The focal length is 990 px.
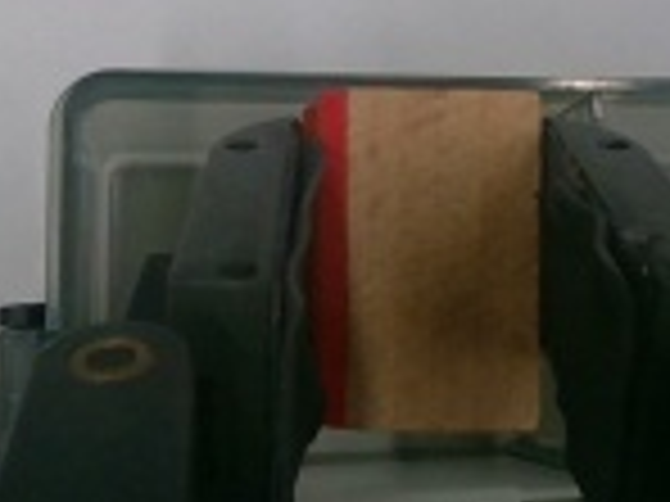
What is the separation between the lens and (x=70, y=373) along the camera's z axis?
6.6cm

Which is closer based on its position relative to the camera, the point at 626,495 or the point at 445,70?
the point at 626,495

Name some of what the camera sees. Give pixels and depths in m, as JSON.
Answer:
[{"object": "small wooden block", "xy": [445, 273], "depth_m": 0.086}]

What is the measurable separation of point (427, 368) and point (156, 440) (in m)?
0.034

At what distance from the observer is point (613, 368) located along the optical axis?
7.4 centimetres

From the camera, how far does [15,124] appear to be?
0.494ft

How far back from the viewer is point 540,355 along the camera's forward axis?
0.088 metres

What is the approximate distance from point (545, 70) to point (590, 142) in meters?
0.084

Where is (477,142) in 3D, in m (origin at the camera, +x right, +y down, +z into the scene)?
(0.012, -0.010, 0.085)

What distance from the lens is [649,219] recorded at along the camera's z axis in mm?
76

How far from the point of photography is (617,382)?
74 mm

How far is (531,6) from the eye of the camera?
16.7cm

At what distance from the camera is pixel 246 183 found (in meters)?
0.084

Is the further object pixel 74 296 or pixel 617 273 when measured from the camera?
pixel 74 296

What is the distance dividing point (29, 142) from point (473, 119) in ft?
0.291

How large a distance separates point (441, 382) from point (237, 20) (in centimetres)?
9.0

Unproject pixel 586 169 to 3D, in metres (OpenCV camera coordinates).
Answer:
(0.021, -0.007, 0.082)
